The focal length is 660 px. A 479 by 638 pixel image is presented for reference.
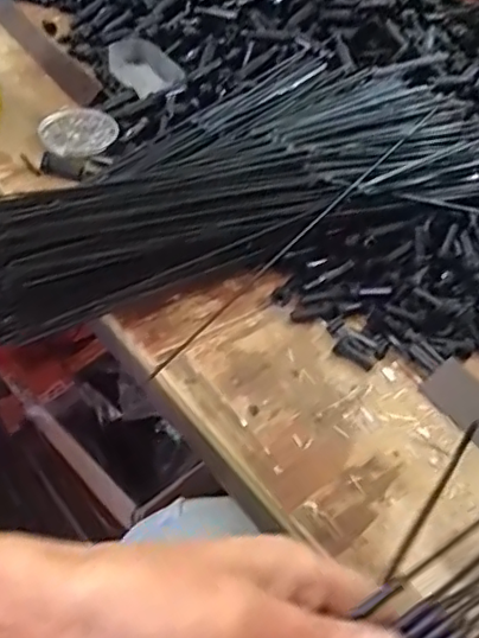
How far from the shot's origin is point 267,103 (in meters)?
0.763

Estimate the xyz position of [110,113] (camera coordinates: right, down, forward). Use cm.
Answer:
(-15.7, -25.0, 78.9)

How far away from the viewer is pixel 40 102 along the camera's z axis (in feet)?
2.723

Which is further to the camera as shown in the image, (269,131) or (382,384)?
(269,131)

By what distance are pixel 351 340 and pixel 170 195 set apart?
21.1cm

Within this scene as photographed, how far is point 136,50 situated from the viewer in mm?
887

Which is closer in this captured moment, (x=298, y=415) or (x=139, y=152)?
(x=298, y=415)

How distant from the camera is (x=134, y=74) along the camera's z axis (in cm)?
85.0

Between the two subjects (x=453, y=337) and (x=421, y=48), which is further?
(x=421, y=48)

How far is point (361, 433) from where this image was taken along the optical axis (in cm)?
54.8

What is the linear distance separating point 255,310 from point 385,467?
0.186 meters

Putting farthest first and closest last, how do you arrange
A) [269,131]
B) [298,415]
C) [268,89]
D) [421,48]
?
[421,48]
[268,89]
[269,131]
[298,415]

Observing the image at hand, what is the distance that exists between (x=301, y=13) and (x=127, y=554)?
81.4cm

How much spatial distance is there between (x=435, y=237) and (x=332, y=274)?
112mm

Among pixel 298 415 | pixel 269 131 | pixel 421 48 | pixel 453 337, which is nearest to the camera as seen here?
pixel 298 415

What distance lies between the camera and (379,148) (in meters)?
0.687

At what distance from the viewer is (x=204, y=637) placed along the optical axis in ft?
0.763

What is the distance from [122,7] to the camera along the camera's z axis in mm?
931

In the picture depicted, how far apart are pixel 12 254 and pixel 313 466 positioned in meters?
0.298

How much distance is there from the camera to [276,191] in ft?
2.079

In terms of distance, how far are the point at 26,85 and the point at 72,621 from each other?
0.764 metres

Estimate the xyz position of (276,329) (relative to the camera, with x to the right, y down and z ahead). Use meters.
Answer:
(0.033, 0.009, 0.614)

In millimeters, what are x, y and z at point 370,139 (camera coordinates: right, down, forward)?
(134, -186, 694)
